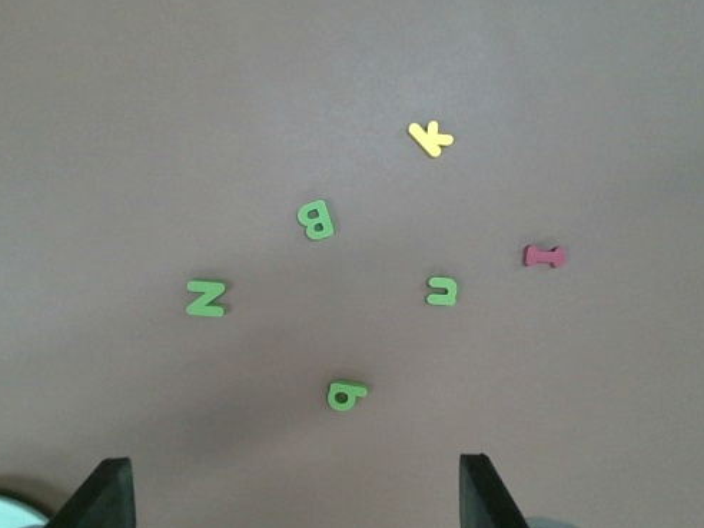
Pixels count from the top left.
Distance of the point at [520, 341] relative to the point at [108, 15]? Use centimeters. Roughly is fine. A string stretched from the point at [108, 15] to the point at [520, 341] would measure 43 centimeters.
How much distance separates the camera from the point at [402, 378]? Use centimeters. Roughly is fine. The camera sees the point at [402, 378] at a depth of 48 centimeters.
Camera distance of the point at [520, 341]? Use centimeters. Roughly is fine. The camera sees the point at [520, 341] at a depth of 48 centimeters.
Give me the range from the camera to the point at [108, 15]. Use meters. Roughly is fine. The estimated depth of the point at [108, 15] from the camera is 0.43 meters.
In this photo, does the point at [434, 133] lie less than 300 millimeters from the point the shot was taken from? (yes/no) No.
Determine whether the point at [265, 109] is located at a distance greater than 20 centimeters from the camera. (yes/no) Yes.
